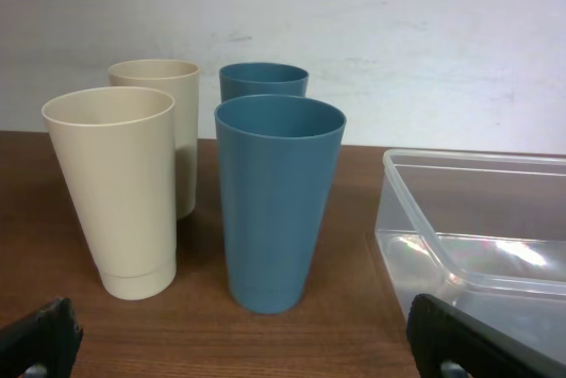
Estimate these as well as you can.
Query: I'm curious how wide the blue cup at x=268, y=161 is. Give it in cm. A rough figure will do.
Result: 7
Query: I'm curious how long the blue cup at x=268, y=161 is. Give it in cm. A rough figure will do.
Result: 18
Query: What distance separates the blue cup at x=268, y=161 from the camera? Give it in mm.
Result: 210
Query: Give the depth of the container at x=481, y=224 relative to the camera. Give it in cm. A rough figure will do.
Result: 38
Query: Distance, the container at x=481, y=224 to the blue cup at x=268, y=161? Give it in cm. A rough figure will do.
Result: 31
